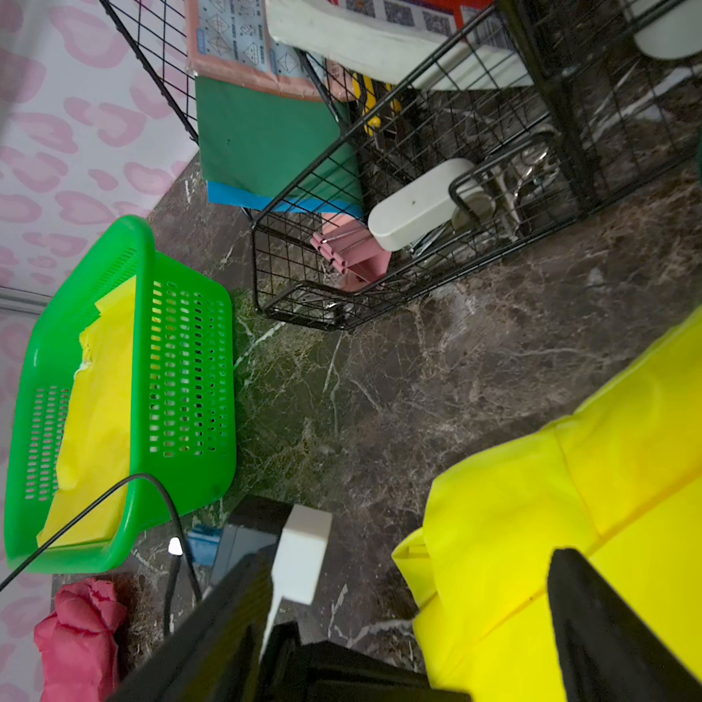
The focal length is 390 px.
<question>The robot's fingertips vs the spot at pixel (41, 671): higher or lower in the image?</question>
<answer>higher</answer>
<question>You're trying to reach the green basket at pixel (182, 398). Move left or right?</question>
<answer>left</answer>
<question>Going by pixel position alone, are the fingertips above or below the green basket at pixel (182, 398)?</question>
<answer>below</answer>
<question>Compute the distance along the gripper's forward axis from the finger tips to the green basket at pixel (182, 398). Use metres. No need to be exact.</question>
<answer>0.20</answer>
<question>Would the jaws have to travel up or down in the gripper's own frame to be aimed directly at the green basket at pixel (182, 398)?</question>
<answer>down</answer>
